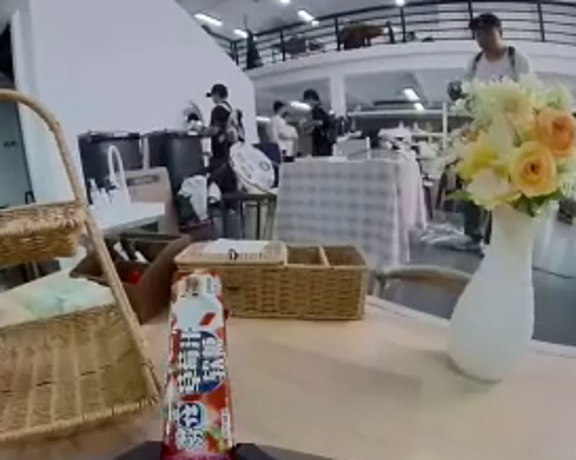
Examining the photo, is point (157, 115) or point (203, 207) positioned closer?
point (203, 207)

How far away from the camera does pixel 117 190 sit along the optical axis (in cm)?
165.8

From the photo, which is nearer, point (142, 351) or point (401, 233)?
point (142, 351)

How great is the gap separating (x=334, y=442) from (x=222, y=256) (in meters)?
0.334

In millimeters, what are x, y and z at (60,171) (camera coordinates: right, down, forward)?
(-1513, -458, 1841)

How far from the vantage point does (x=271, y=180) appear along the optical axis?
2.232 meters

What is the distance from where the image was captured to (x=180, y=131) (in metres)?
3.061

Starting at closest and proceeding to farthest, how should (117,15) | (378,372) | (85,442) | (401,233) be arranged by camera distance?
(85,442), (378,372), (401,233), (117,15)

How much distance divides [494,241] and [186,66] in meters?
4.214

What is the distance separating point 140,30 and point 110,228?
2691mm

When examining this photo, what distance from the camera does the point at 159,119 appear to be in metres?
3.220

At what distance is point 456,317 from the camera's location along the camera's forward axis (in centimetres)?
39.7

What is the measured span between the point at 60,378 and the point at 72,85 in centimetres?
251.9

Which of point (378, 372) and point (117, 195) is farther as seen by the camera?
point (117, 195)

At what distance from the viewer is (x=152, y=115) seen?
121.93 inches

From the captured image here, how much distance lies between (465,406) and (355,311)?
0.221 meters

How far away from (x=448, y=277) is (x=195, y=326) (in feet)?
3.019

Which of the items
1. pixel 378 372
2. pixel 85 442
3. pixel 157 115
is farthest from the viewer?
pixel 157 115

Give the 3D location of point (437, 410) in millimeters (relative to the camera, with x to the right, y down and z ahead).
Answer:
(172, 185, 312)

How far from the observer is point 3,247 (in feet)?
0.576

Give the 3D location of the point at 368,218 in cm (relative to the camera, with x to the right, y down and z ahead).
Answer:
(38.4, -5.9, 157.8)

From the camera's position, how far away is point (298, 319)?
1.672 ft

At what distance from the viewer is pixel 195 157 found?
10.478 ft
